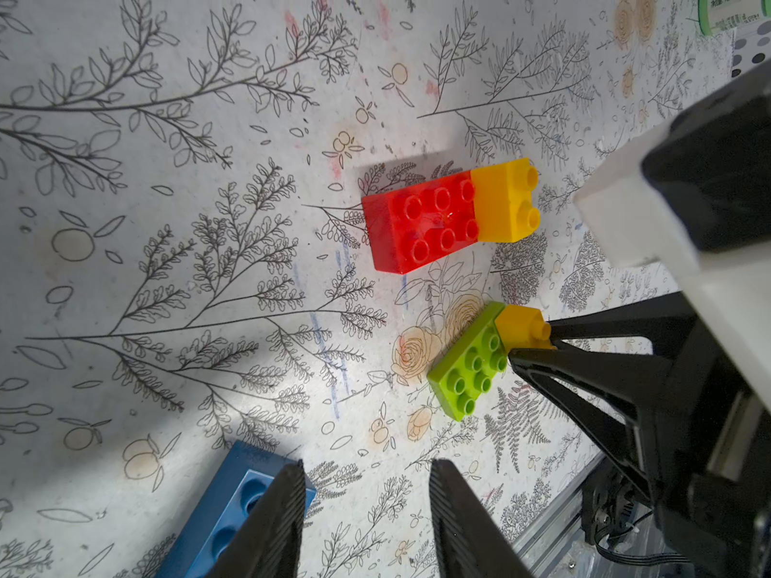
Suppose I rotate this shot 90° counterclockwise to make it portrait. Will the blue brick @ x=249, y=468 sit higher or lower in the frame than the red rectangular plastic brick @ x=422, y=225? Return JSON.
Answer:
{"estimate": "lower"}
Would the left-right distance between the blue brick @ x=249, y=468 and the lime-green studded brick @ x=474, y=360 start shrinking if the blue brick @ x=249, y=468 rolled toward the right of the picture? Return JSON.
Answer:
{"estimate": "yes"}
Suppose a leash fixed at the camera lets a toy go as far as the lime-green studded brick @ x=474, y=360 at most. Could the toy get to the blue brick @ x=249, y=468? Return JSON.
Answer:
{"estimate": "yes"}
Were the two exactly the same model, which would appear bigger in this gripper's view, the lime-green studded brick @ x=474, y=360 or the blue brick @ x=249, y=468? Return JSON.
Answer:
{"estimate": "the blue brick"}
